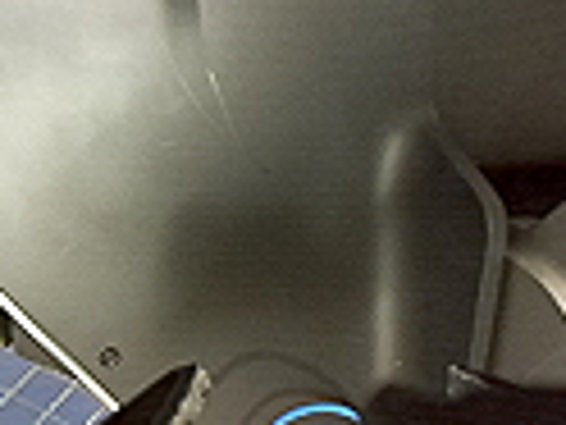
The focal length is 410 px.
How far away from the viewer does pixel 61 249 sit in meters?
0.172

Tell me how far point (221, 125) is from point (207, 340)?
0.105m

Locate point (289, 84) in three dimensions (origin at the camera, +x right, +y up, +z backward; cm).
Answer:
(0.3, 6.1, -19.7)

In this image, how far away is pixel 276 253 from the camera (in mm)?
207

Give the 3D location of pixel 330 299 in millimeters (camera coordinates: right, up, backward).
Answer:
(25, -47, -221)

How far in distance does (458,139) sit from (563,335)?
0.124 m

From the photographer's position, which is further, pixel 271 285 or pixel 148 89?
pixel 271 285

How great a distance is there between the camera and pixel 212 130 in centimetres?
18.8

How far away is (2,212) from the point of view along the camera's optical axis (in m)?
0.162

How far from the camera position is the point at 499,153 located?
27.4cm

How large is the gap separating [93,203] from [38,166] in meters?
0.026

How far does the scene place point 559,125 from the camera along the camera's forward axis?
29.0 cm

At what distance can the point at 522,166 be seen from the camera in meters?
0.283

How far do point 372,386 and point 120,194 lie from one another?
0.175 m

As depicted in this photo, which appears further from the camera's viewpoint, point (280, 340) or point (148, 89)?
point (280, 340)

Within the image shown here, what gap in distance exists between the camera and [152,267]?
18.7 centimetres

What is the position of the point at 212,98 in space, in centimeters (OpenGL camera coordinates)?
(-3.3, 5.2, -18.6)

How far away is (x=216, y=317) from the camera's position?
0.657 ft

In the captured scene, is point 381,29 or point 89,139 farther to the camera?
point 381,29

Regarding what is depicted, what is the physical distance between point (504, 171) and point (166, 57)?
22.3 cm

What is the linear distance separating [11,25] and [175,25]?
64 millimetres
